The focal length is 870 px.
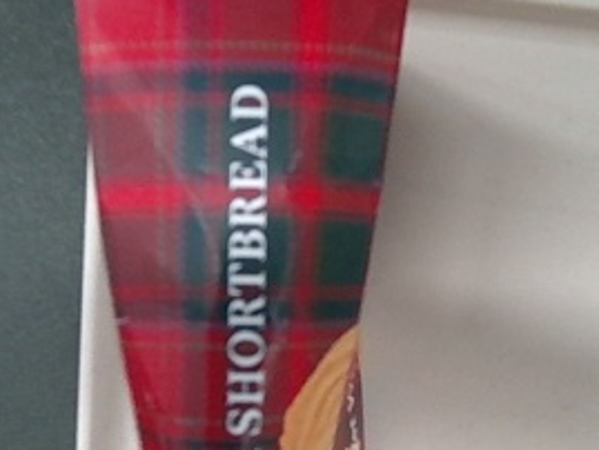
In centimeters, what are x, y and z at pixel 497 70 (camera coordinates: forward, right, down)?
(21.3, 4.8, -3.6)

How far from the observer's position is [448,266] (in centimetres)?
21.3

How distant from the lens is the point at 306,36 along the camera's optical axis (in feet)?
0.310

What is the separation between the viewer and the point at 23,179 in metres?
0.206

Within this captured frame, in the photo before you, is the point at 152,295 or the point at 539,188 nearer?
the point at 152,295

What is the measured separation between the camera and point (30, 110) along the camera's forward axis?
0.206 metres

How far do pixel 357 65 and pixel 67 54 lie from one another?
12.8 centimetres

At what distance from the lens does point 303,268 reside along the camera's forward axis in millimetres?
95

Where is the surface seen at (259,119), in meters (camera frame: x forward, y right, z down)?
(0.094, -0.004, -0.011)

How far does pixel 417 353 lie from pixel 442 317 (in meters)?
0.011

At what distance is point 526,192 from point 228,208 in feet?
0.447

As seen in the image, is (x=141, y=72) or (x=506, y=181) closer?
(x=141, y=72)

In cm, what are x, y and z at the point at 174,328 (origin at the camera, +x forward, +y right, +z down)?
(9.5, -1.4, 1.1)

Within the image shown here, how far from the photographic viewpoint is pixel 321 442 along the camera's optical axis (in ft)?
0.327

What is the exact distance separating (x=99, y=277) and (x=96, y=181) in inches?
4.54

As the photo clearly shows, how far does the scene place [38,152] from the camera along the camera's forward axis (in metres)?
0.206

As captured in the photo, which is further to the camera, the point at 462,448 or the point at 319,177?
the point at 462,448

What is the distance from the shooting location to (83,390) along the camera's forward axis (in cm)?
20.6

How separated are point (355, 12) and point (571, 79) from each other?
133 mm

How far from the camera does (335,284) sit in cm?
9.7
